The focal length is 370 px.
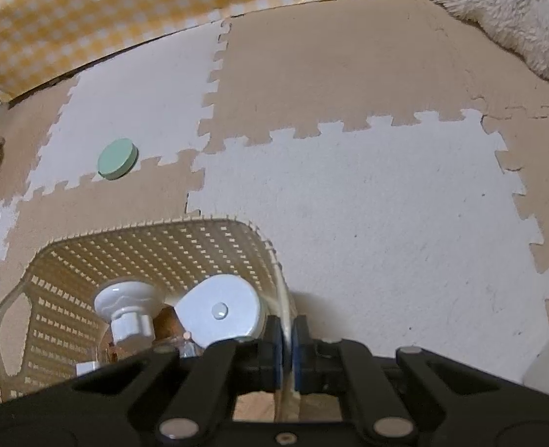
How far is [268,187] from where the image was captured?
320mm

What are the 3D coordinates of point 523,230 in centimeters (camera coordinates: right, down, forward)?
(19.7, 0.5, 24.1)

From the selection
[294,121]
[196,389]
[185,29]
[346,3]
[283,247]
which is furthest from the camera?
[185,29]

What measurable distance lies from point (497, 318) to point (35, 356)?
33.1cm

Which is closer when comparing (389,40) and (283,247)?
(283,247)

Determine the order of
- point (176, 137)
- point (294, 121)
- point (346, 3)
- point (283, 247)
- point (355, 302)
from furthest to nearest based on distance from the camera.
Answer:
1. point (346, 3)
2. point (176, 137)
3. point (294, 121)
4. point (283, 247)
5. point (355, 302)

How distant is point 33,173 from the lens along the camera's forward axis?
0.444m

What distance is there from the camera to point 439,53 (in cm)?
36.3

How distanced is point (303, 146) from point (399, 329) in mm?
185

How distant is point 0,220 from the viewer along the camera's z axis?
0.417 metres

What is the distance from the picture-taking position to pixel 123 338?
21.9 cm

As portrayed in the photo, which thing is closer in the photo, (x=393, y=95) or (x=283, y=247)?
(x=283, y=247)

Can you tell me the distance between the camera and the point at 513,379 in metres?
0.192

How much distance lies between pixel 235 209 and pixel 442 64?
27.9 cm

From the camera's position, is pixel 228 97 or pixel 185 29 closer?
pixel 228 97

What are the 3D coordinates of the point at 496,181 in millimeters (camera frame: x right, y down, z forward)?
(188, -37, 269)

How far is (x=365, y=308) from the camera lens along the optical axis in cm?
24.7

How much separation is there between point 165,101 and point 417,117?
0.302m

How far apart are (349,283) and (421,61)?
27.5 cm

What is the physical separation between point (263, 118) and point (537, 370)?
33.2 cm

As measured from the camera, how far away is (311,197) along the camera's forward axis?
0.304 meters

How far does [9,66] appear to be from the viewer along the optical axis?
523mm

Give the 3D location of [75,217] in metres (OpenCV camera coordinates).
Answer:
(-0.225, -0.008, 0.369)
